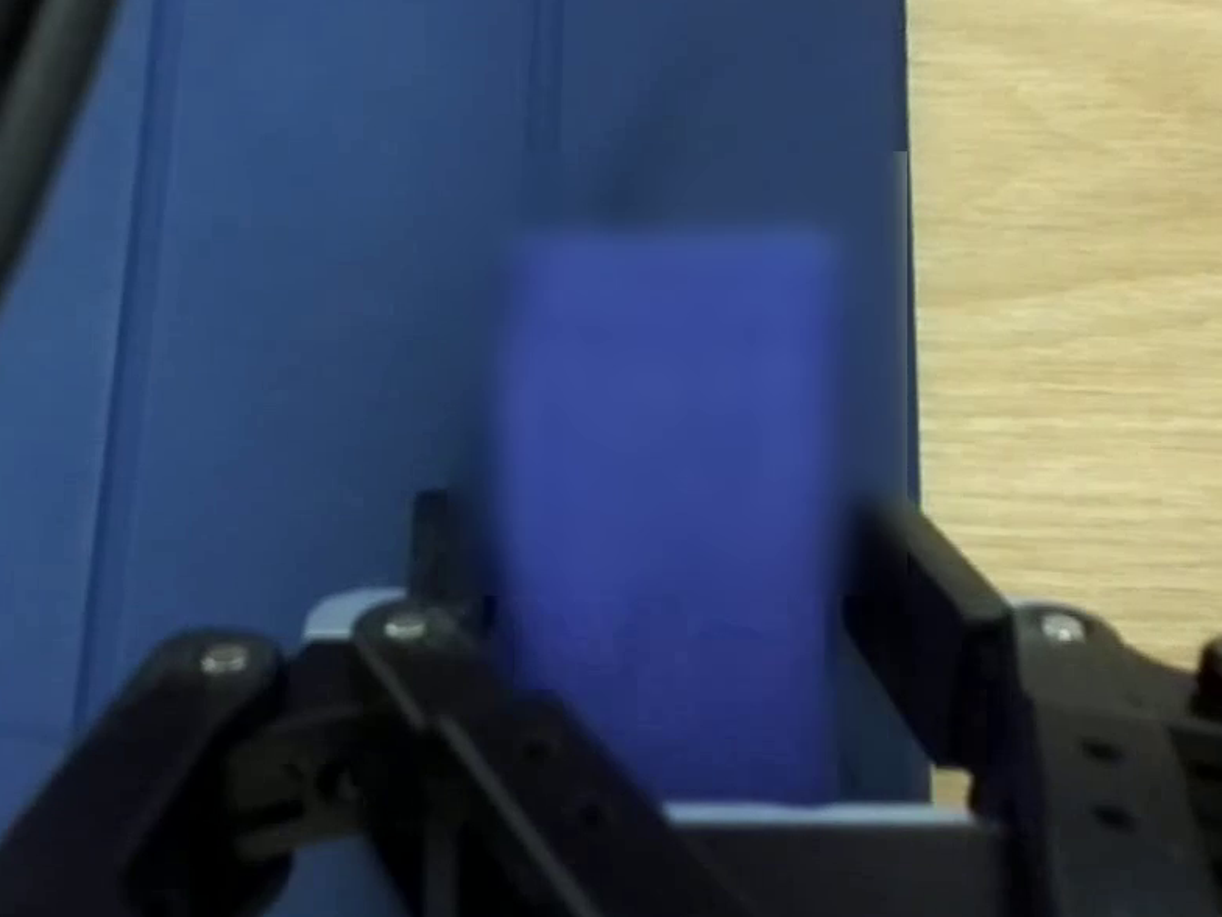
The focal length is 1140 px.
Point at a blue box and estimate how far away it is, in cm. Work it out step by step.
Pixel: (674, 520)
Edges: (494, 513), (834, 515)
Size in pixels = √((834 − 494)² + (515 − 513)²) = 340 px
Real size ≈ 4.7 cm
Distance from the camera = focal length × real size / size in pixels = 1140 × 4.7 / 340 = 15.8 cm
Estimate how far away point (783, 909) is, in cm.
8.4
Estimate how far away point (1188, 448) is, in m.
0.206
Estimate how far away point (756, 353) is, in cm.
15.9
